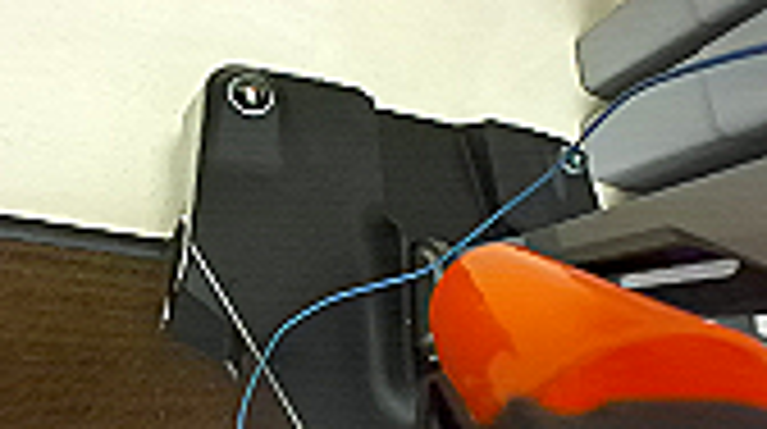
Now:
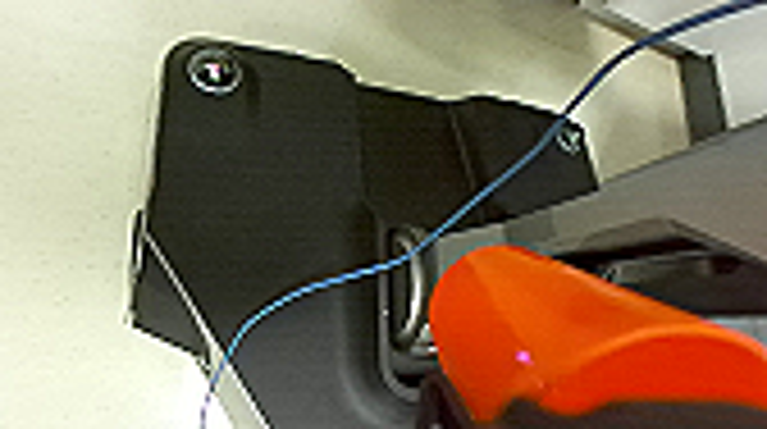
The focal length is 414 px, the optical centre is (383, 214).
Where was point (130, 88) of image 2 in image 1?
[159, 109]
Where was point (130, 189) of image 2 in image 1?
[157, 203]
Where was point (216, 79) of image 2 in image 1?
[252, 103]
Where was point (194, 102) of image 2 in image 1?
[232, 123]
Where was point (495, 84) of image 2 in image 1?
[500, 109]
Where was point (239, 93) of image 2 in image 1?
[272, 116]
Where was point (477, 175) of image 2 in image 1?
[488, 194]
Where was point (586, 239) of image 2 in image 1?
[602, 249]
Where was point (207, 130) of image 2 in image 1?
[244, 148]
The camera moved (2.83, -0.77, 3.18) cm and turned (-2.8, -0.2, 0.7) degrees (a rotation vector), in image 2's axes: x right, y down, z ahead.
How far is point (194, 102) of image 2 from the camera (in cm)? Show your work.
Same point in image 1: (232, 123)
Lens distortion: small
Without the rotation = (232, 123) rotated by (2.8, 0.2, -0.7) degrees = (231, 104)
Shift in x = 231 − 194 = 37 px
Pixels from centre = 231 − 383 = -152 px
Depth = (focal length × move right − pixels from centre × move ahead) ÷ shift = (414 × 2.83 − (-152) × 3.18) ÷ 37 = (1171.62 − (-483.36)) ÷ 37 = 1654.98 ÷ 37 = 44.7 cm
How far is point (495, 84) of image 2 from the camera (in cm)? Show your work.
Same point in image 1: (500, 109)
Lens distortion: small
Without the rotation = (500, 109) rotated by (2.8, 0.2, -0.7) degrees = (502, 86)
Shift in x = 502 − 495 = 7 px, too small to triangulate
Estimated depth ≈ 103.9 cm
